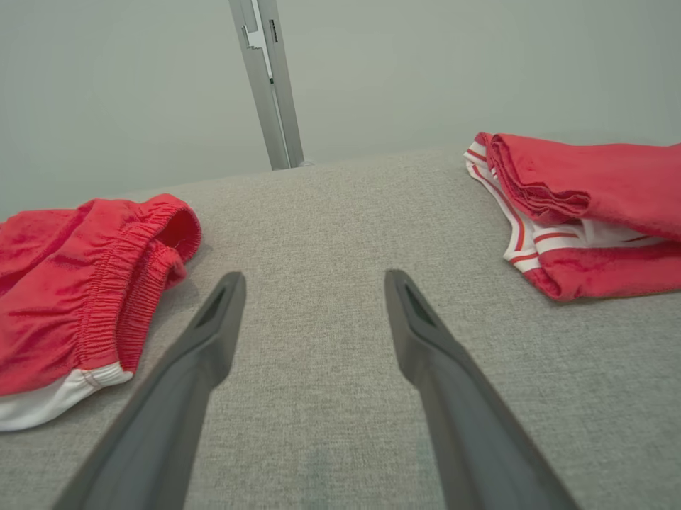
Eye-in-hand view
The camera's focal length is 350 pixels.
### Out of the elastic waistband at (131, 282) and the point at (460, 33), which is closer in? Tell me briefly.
Closer: the elastic waistband at (131, 282)

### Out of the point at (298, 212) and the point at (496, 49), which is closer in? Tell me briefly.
Closer: the point at (298, 212)

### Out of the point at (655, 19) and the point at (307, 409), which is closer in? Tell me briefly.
Closer: the point at (307, 409)

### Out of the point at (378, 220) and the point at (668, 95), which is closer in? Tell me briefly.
Closer: the point at (378, 220)

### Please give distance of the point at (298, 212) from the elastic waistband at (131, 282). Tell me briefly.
I'd say 6.0 inches.

